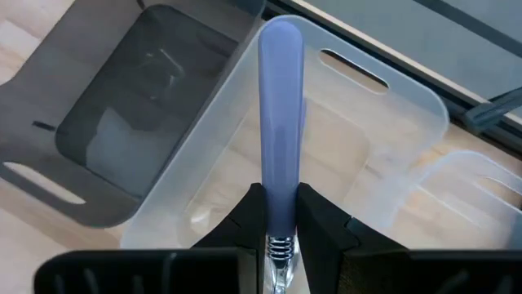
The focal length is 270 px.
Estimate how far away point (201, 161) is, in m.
0.236
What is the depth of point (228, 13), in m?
0.263
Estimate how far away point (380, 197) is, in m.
0.237
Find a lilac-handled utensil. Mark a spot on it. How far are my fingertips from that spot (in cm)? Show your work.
Where the fingertips would meet: at (285, 193), depth: about 10.9 cm
Lilac-handled utensil: at (280, 122), depth: about 9.2 cm
Ahead = object depth - fingertip depth = 9.2 - 10.9 = -1.7 cm
Right of the fingertips: about -0.3 cm
Down from the fingertips: about -2.7 cm
Total distance = sqrt(ahead^2 + right^2 + down^2) = sqrt((-1.7)^2 + (-0.3)^2 + (-2.7)^2) = 3.2 cm
